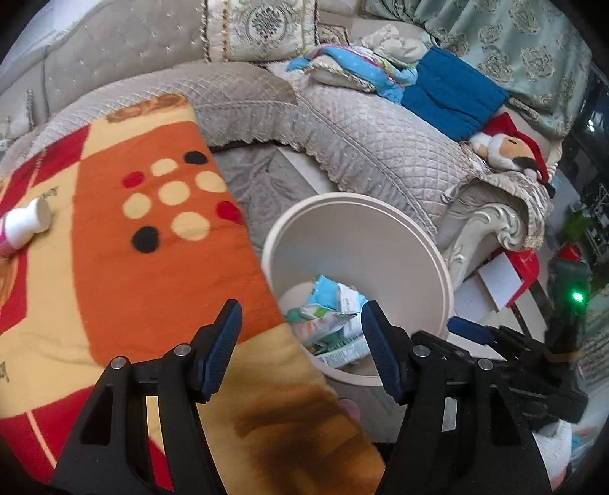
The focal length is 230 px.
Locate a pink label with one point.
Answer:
(5, 246)

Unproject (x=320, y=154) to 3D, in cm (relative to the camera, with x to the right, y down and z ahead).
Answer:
(8.2, -40.3, 94.1)

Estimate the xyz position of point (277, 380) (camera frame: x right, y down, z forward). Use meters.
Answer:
(-0.015, 0.082, 0.130)

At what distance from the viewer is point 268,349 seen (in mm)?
142

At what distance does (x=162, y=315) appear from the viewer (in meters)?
0.138

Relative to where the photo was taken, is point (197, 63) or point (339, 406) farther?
point (197, 63)

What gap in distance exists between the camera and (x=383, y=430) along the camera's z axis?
18.94 inches

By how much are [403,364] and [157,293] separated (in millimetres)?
161

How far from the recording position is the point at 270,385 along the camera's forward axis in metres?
0.127

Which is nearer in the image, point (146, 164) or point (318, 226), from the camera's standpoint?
point (146, 164)

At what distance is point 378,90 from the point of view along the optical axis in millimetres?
761

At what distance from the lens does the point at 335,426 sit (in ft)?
0.387

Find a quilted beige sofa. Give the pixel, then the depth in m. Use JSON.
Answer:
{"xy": [342, 129], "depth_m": 0.775}

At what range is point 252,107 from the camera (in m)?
0.884

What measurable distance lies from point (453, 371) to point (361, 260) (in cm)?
37.3

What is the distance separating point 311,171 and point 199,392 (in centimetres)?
105.7

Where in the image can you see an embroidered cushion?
(262, 28)

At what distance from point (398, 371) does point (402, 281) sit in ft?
1.130

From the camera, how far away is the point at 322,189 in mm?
984

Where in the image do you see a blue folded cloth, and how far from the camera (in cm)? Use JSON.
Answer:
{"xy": [453, 91], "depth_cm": 66.8}

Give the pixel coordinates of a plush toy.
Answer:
(510, 146)

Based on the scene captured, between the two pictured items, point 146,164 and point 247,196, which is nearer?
point 146,164
